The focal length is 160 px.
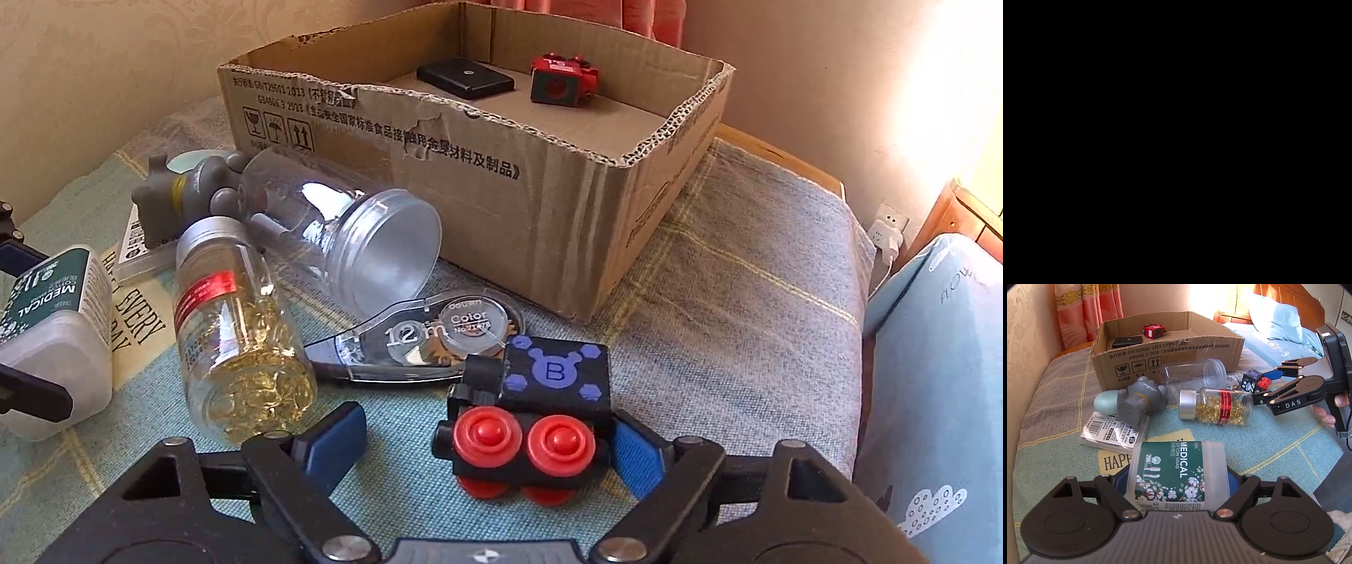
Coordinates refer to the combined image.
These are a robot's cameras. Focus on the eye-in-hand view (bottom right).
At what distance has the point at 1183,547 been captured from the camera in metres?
0.042

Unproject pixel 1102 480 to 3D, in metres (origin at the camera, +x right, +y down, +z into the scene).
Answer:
(-0.045, 0.031, 0.087)

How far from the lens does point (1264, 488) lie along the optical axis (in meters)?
0.083

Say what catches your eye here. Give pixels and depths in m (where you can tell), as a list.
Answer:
- green label (1177, 475): 0.119 m
- clear empty jar (1192, 374)
- cardboard box (1166, 351): 0.211 m
- pale green egg (1105, 402): 0.189 m
- flat packet (1115, 432): 0.186 m
- bed (1276, 338): 0.844 m

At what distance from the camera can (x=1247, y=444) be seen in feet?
0.642

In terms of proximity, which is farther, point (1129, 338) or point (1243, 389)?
point (1129, 338)

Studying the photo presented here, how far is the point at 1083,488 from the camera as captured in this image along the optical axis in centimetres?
8.1

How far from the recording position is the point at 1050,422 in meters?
0.199

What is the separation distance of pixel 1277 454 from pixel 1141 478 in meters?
0.178

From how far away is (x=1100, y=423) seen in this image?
0.637 ft

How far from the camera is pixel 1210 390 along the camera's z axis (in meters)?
0.189

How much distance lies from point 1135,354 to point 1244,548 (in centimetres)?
22.7

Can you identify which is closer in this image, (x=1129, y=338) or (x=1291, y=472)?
(x=1291, y=472)

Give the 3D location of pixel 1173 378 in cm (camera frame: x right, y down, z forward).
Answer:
(-0.5, -6.5, 20.5)

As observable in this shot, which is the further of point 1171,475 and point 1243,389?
point 1243,389

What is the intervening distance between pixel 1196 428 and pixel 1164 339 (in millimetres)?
277

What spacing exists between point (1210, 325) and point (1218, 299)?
2.872ft

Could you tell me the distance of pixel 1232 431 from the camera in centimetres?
20.8
